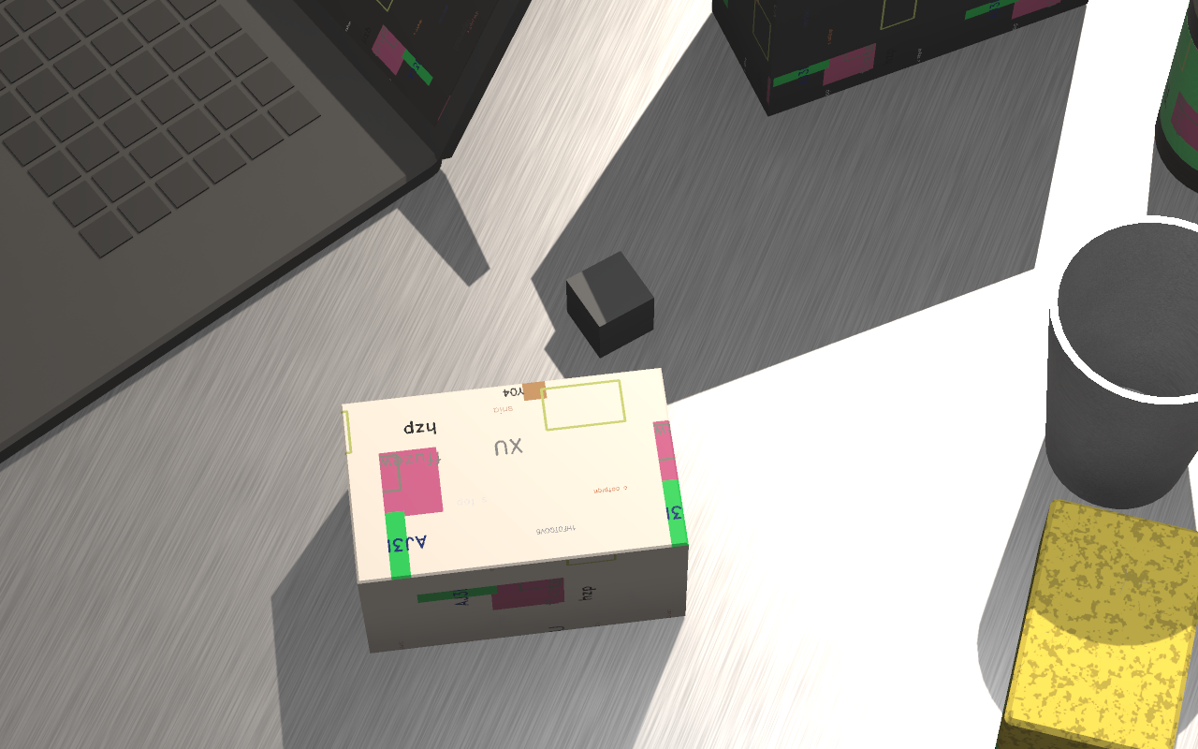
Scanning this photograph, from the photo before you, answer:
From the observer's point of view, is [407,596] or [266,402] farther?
[266,402]

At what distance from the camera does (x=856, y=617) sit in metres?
1.154

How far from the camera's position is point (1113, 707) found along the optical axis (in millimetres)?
1096

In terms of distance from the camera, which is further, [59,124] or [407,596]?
[59,124]

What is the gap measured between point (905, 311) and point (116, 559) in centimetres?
33.2

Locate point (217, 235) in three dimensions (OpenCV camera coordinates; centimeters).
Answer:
(-15.6, -5.7, 122.5)

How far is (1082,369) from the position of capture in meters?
1.082

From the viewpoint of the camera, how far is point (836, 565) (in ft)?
3.820

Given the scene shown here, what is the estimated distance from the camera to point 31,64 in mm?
1266

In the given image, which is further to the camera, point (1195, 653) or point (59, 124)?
point (59, 124)

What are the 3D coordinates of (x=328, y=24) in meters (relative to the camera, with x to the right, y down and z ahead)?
(-0.115, -0.149, 1.271)

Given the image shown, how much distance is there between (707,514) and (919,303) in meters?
0.130

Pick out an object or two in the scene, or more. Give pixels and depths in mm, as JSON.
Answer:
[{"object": "cup", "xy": [1134, 346], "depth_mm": 1175}, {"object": "block", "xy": [610, 304], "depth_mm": 1192}]

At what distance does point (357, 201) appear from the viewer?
1.233m

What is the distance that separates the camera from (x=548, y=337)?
3.985ft

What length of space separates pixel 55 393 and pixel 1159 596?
43.8 cm

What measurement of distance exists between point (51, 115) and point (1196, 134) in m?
0.474

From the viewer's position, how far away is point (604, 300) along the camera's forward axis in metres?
1.193
